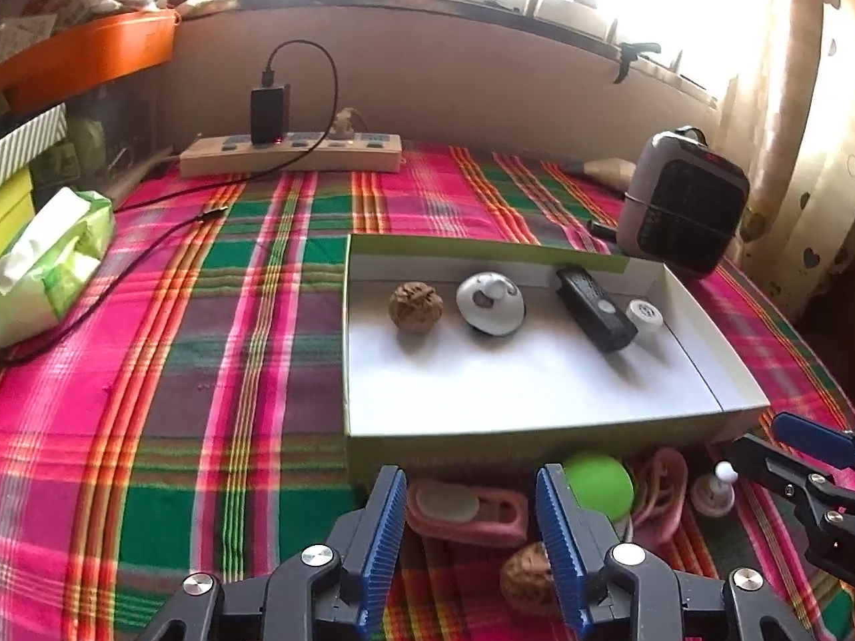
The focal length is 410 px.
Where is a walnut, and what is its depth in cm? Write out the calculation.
Pixel: (415, 307)
Opposite edges: (388, 308), (443, 308)
Span in the image = 443 - 388 = 55 px
True span ≈ 3.0 cm
Depth = focal length × true span / span in the image = 410 × 3.0 / 55 = 22.4 cm
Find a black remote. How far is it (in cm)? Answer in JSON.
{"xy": [594, 309], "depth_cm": 24.7}
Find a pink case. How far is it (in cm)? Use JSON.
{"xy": [470, 509], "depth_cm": 14.2}
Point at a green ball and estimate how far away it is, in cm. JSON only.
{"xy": [597, 486], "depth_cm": 15.1}
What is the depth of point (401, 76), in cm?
45.2
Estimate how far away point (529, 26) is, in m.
0.428
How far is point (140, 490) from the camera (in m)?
0.130
